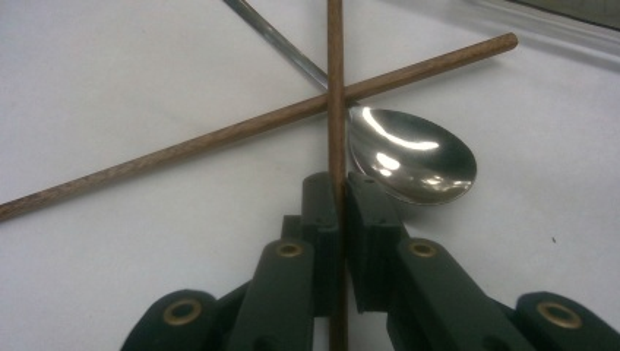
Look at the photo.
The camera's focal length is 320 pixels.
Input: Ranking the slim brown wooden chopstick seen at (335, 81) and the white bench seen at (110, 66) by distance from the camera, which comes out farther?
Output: the white bench
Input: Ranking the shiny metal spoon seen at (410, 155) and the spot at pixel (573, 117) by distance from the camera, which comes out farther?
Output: the spot at pixel (573, 117)
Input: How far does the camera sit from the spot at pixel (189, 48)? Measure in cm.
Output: 16 cm
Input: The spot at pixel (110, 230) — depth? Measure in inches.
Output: 4 in
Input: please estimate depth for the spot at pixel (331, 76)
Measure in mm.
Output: 119 mm
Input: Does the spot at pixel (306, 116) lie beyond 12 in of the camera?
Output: no
